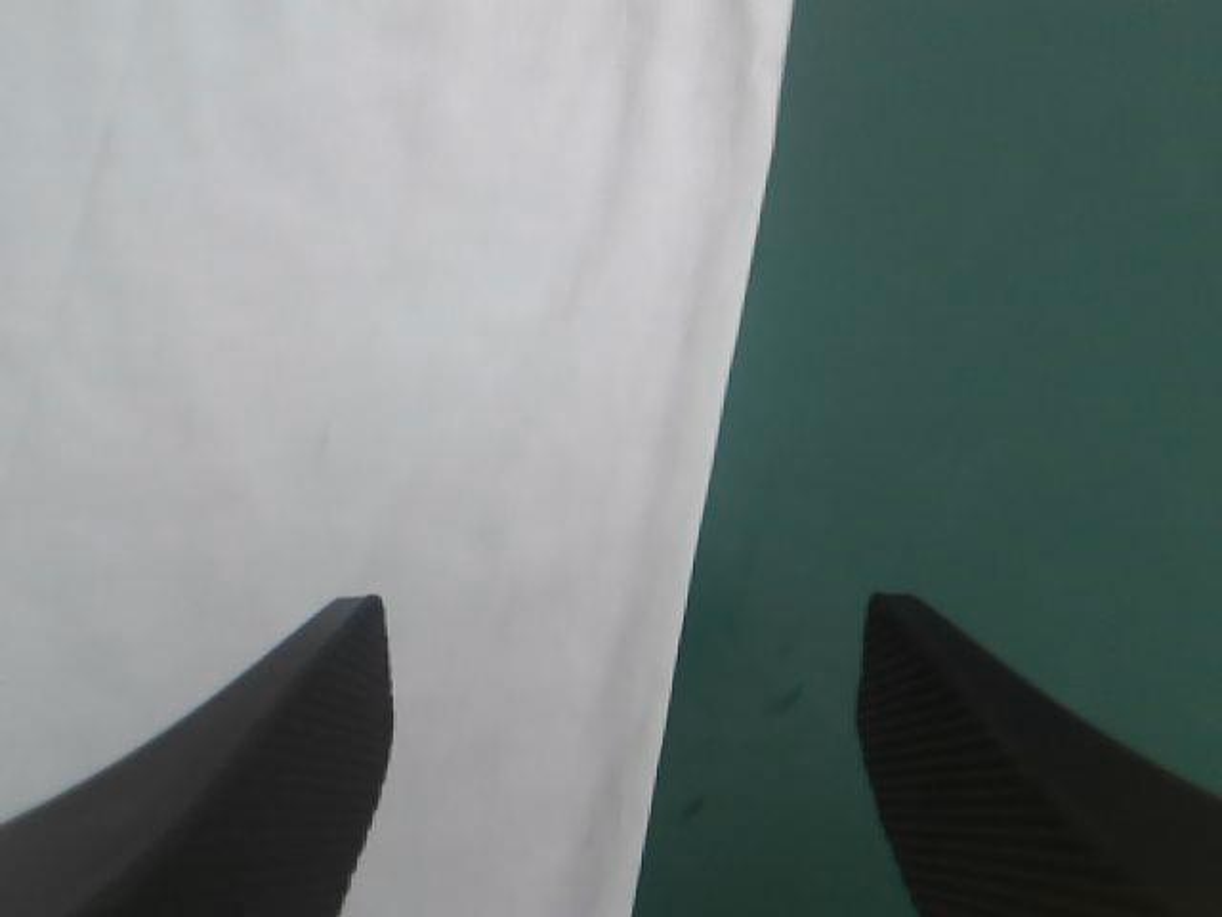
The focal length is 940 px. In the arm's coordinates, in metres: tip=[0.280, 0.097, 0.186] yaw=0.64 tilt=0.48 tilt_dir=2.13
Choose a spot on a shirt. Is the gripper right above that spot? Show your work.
Shirt: at (342, 285)
Spot straight below the gripper: (592, 596)
Gap right in the image ≈ -0.062 m
Gap up in the image ≈ 0.074 m
Image right, in the arm's axes = (cos(yaw), sin(yaw)) = (cos(0.64), sin(0.64)) = (0.802, 0.597)
Image up, in the arm's axes = (-sin(yaw), cos(yaw)) = (-0.597, 0.802)
Move = gap right * image right + gap up * image up = -0.062 * (0.802, 0.597) + 0.074 * (-0.597, 0.802) = (-0.094, 0.022) m
New position = tip + move = (0.280, 0.097) + (-0.094, 0.022) = (0.186, 0.119) m
Length of the move = sqrt((-0.094)^2 + 0.022^2) = 0.097 m
Lined up (within 0.02 m)? 0.097 >= 0.02, so no
